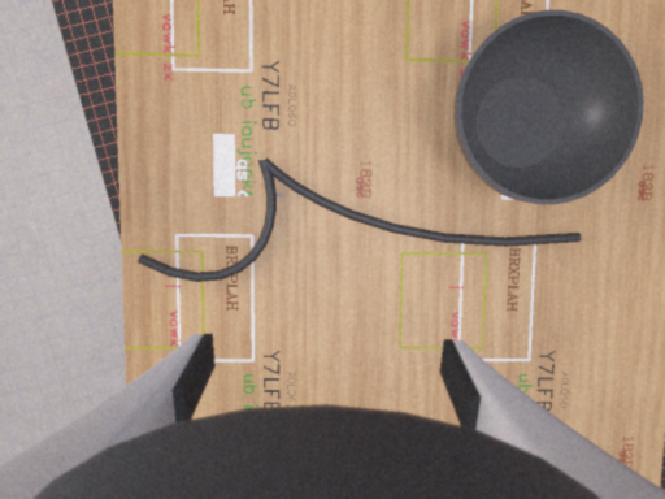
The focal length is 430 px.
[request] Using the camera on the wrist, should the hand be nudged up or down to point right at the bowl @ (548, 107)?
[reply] Up
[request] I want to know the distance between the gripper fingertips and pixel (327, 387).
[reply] 7.7 in
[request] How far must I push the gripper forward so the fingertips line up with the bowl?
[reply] 7.8 in
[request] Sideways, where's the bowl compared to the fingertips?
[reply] 5.5 in right
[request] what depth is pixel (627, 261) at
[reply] 11.4 in
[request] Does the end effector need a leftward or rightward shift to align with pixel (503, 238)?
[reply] Right
